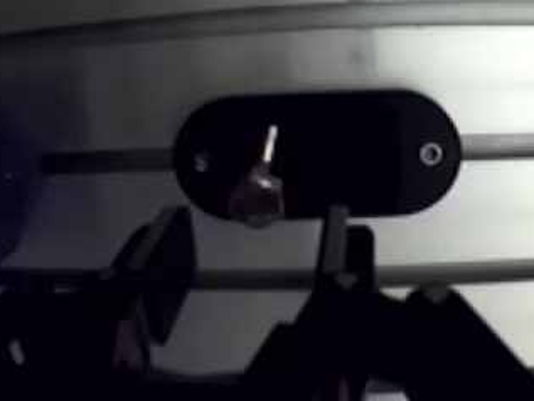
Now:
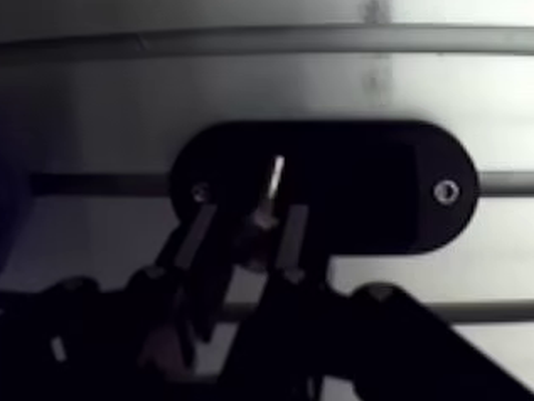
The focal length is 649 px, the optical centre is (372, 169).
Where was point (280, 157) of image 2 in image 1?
[274, 127]
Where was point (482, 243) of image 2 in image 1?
[466, 204]
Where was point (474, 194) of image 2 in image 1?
[456, 157]
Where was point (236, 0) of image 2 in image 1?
out of view
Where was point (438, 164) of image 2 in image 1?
[422, 129]
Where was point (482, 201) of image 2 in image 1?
[465, 164]
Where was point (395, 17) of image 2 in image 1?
out of view
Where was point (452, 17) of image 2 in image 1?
out of view
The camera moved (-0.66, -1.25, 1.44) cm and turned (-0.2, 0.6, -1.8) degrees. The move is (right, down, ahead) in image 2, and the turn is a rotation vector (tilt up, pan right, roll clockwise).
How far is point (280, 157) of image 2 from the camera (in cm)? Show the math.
Match in image 1: (274, 127)
Lens distortion: small
Without the rotation = (274, 127) rotated by (0.2, -0.6, 1.8) degrees = (268, 121)
Disparity in y = 121 - 157 = -36 px
Pixels from centre = 121 - 169 = -48 px
Depth = (focal length × move down - pixels from centre × move ahead) / disparity = (649 × (-1.25) - (-48) × 1.44) / (-36) = (-811.25 - (-69.12)) / (-36) = -742.13 / (-36) = 20.6 cm
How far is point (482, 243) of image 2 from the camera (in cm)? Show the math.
Match in image 1: (466, 204)
Lens distortion: small
Without the rotation = (466, 204) rotated by (0.2, -0.6, 1.8) degrees = (458, 205)
Disparity in y = 205 - 243 = -38 px
Pixels from centre = 205 - 169 = 36 px
Depth = (focal length × move down - pixels from centre × move ahead) / disparity = (649 × (-1.25) - 36 × 1.44) / (-38) = (-811.25 - 51.84) / (-38) = -863.09 / (-38) = 22.7 cm
